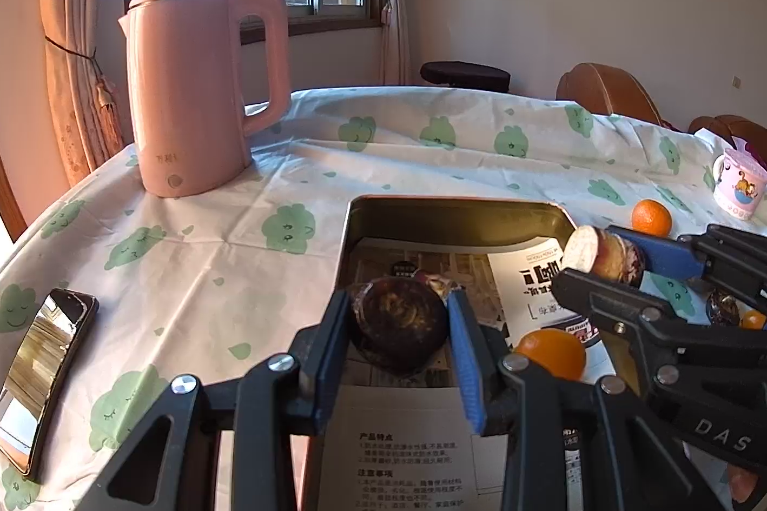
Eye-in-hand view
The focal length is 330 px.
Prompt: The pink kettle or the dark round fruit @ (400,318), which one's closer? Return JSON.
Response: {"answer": "dark round fruit"}

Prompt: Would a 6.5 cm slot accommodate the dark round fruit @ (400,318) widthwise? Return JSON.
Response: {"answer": true}

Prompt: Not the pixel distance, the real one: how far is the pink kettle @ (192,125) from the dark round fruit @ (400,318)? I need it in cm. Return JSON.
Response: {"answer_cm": 28.9}

